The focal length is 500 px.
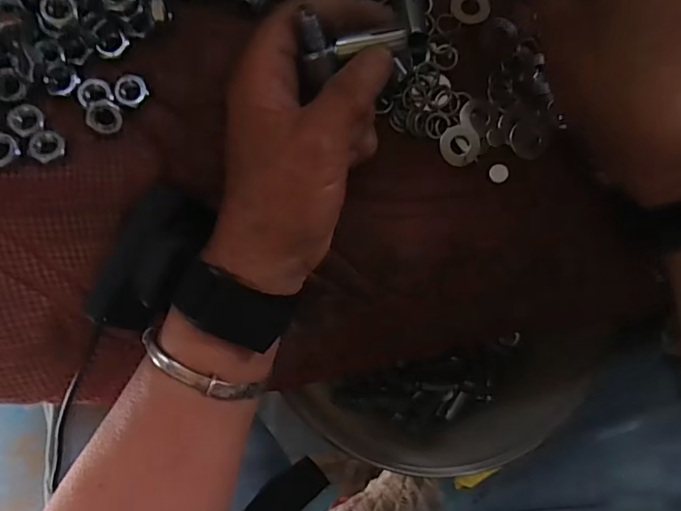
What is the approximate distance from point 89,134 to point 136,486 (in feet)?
0.545

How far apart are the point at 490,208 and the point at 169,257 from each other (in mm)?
163

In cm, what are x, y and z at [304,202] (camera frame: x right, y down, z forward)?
(-1.4, -2.2, 20.7)

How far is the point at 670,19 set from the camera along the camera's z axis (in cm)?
18.4

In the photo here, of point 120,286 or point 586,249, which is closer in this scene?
point 120,286

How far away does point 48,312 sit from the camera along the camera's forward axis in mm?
264

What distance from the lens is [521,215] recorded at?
264 millimetres

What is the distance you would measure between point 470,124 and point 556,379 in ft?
0.966

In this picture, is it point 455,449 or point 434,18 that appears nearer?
point 434,18

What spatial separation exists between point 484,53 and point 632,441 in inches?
10.36

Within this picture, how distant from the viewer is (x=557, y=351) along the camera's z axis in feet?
1.503

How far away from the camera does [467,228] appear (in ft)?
0.872

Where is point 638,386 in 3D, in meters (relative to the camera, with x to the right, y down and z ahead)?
(0.213, 0.093, 0.342)

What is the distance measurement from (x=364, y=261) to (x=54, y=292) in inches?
6.30

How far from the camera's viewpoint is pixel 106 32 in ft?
0.838

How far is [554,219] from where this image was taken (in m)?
0.262

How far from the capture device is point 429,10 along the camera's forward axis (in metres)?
0.272

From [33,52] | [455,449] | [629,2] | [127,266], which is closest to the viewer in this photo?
[629,2]

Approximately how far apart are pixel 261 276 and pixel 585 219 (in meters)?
0.174

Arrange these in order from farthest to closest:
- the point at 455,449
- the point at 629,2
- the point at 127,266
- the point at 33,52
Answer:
the point at 455,449 > the point at 33,52 > the point at 127,266 > the point at 629,2

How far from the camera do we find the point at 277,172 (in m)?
0.203

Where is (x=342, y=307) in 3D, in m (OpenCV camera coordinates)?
(0.002, 0.030, 0.289)

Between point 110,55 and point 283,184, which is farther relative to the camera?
point 110,55
